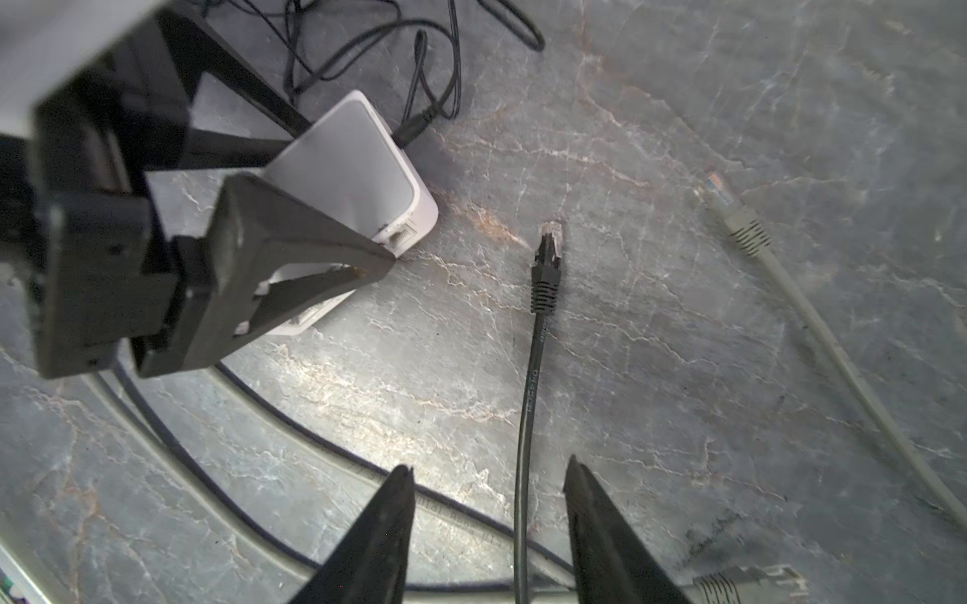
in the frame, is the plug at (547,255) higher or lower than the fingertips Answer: In the frame, the plug at (547,255) appears higher than the fingertips.
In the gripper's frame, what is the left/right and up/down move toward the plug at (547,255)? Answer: Aligning the claw with the plug at (547,255) in the end effector's frame takes 1.2 in right and 1.0 in up.
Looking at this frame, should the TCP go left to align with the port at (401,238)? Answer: yes
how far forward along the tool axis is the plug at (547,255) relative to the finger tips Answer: 3.8 in ahead.
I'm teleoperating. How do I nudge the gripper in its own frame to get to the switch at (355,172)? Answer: It's 2.3 in left, 2.5 in up and 3.9 in forward in the gripper's frame.
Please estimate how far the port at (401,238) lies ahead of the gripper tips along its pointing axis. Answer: 3.5 in along the approach axis.
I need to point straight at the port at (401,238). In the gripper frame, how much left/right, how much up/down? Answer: In the gripper frame, pointing the fingers straight at the port at (401,238) calls for a shift of 1.5 in left and 1.5 in up.
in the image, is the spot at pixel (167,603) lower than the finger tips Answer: Yes.
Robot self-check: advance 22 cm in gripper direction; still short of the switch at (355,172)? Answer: no
